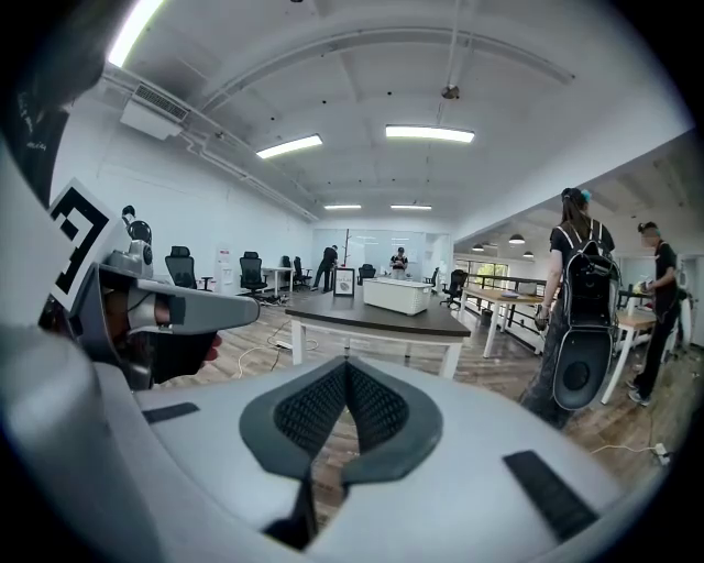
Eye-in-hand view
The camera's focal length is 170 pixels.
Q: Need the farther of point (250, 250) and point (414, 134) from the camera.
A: point (250, 250)
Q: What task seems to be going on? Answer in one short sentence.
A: People seem to be working with handheld grippers at tables in a large room.
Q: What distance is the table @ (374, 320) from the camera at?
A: around 69cm
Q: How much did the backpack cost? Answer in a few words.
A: Can't tell from the photo.
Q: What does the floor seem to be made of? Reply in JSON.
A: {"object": "floor", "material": "wood or wood-look planks"}
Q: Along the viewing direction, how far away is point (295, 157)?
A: around 373cm
